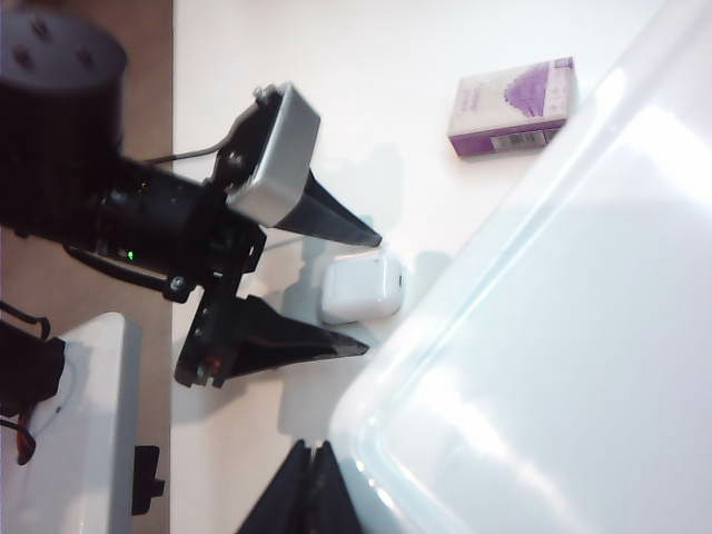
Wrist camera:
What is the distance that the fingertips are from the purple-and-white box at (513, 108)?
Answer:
281 millimeters.
